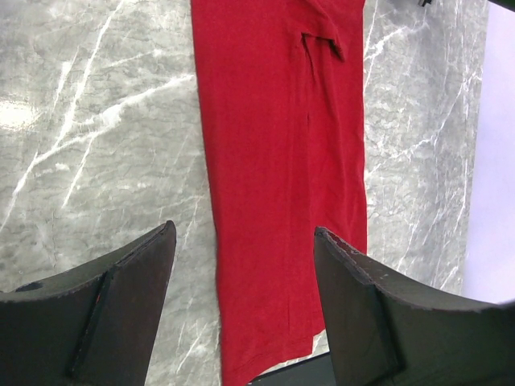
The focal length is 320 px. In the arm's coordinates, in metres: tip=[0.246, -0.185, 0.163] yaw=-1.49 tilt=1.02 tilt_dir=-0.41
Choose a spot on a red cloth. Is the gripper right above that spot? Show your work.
Red cloth: pixel (279, 62)
Where the gripper would land: (142, 209)
Gap right in the image ≈ 0.138 m
Gap up in the image ≈ 0.153 m
Image right, in the arm's axes = (cos(yaw), sin(yaw)) = (cos(-1.49), sin(-1.49)) = (0.081, -0.997)
Image up, in the arm's axes = (-sin(yaw), cos(yaw)) = (0.997, 0.081)
Move = gap right × image right + gap up × image up = 0.138 × (0.081, -0.997) + 0.153 × (0.997, 0.081) = (0.164, -0.125) m
Target = tip + move = (0.246, -0.185) + (0.164, -0.125) = (0.410, -0.310) m
Distance to move = √(0.164² + (-0.125)²) = 0.206 m
Lined up (within 0.02 m)? 0.206 ≥ 0.02, so no
